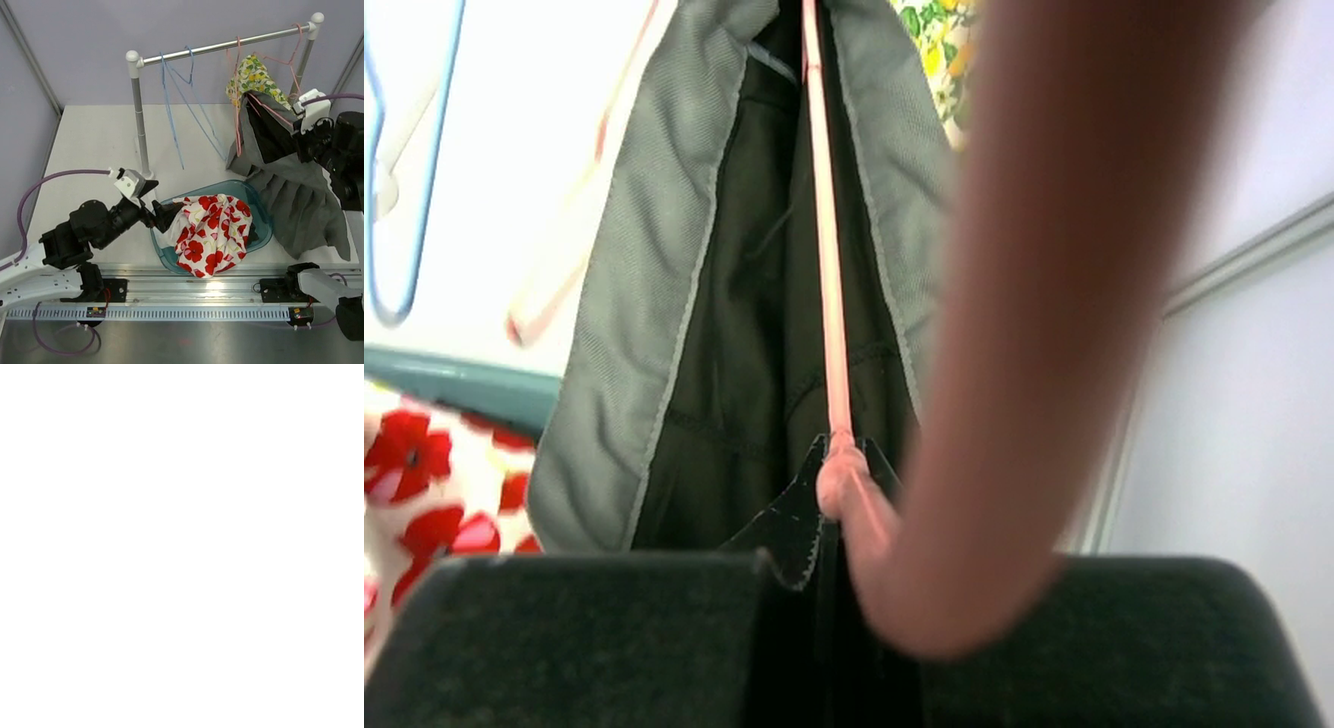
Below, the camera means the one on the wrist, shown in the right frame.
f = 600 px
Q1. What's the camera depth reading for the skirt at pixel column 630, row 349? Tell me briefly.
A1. Maybe 20.1 centimeters.

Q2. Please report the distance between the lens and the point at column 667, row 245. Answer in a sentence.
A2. The depth is 20.9 centimeters.

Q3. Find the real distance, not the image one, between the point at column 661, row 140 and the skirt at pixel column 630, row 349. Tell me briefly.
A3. Roughly 7.3 centimeters.

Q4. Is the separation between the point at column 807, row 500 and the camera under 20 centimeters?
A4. yes

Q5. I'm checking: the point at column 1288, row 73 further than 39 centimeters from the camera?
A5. yes

